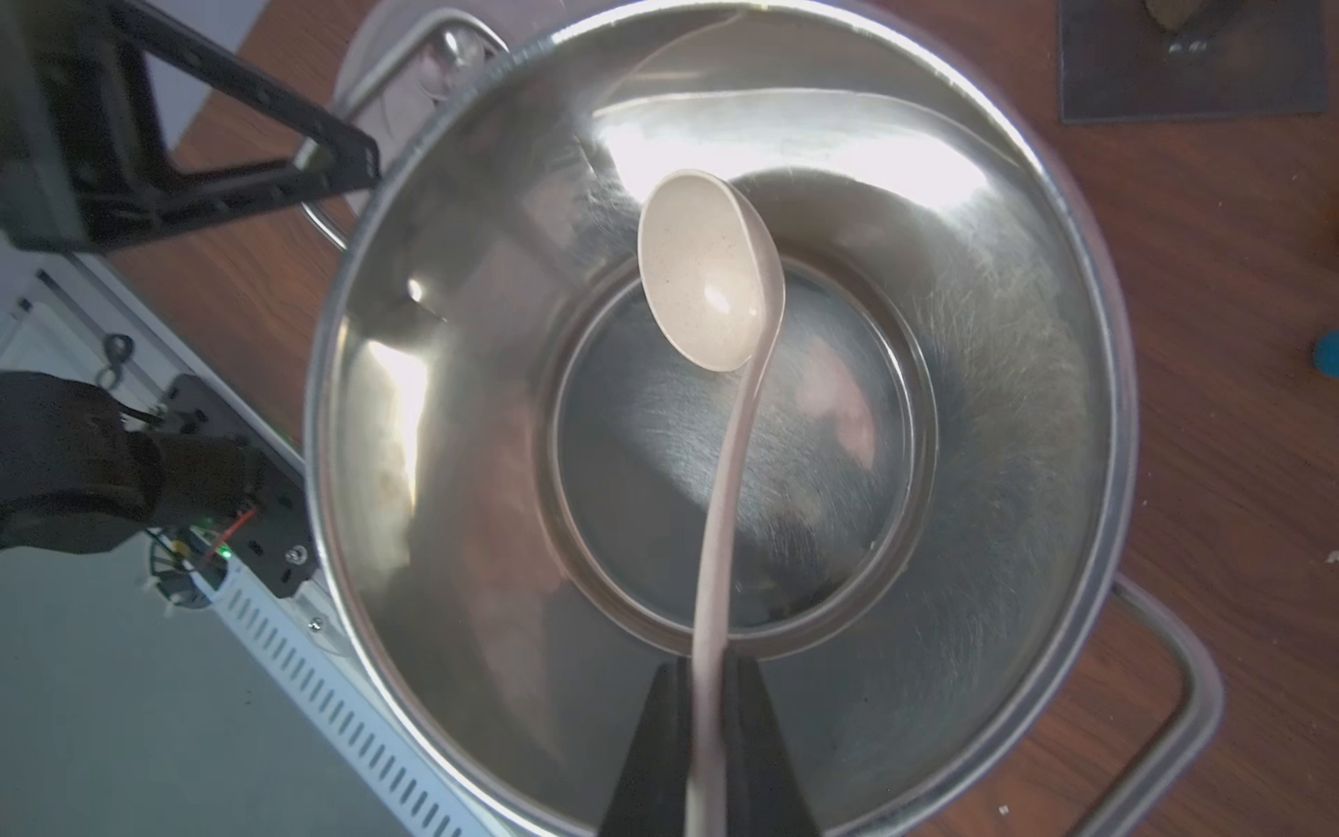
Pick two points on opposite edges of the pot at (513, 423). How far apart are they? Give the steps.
Actual size ≈ 26.0 cm
Edges: (306, 418), (1136, 416)
Apparent size = √((1136 − 306)² + (418 − 416)²) = 830 px
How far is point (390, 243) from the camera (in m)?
0.186
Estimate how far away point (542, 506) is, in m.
0.298
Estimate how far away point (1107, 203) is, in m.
0.283
